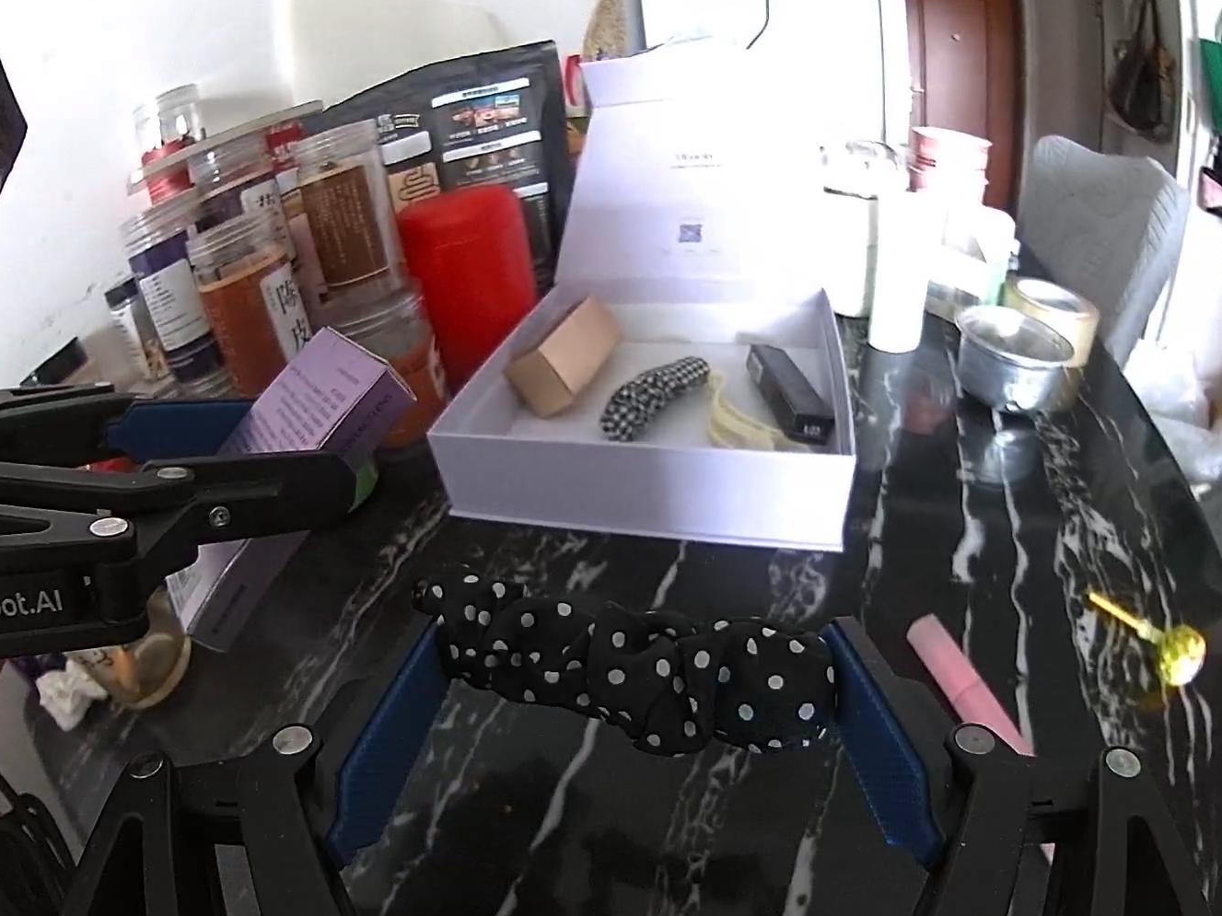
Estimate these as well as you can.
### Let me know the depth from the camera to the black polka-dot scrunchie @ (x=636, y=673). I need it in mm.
96 mm

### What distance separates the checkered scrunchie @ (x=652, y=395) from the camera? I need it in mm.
357 mm

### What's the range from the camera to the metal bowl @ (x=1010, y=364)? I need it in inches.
12.5 in

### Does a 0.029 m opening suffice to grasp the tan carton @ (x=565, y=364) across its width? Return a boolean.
False

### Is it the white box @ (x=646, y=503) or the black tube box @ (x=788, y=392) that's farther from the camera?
The black tube box

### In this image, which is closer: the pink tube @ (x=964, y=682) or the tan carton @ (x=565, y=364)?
The pink tube

